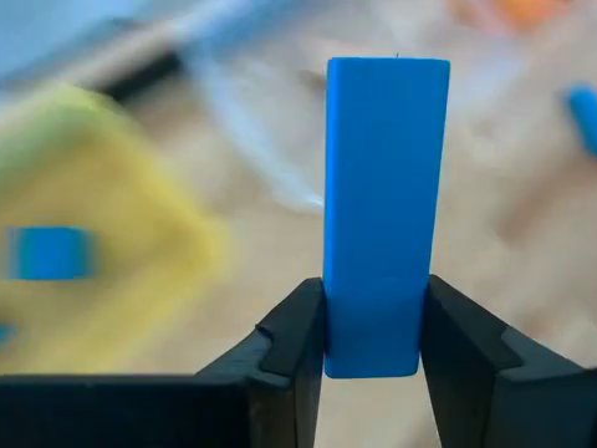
How far is the blue bar at column 384, row 187 from me, looking through this camera? I need it in centimeters. Answer in JSON.
Answer:
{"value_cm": 9.0}
Is it point column 514, row 410 or point column 39, row 390 that's farther from the camera? Answer in JSON.
Answer:
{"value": "point column 514, row 410"}
Report the depth value at point column 83, row 336. I need it in centimeters. Answer in JSON.
Answer:
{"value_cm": 26.3}
What distance separates point column 500, row 349 from the camera? I need it in centimeters. Answer in JSON.
Answer:
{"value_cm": 6.6}
distance from camera to point column 322, row 217? I need it in centimeters. Answer in JSON.
Answer:
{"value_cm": 30.8}
Find the depth of point column 77, row 308. I need it in centimeters. Answer in JSON.
Answer:
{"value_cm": 26.4}
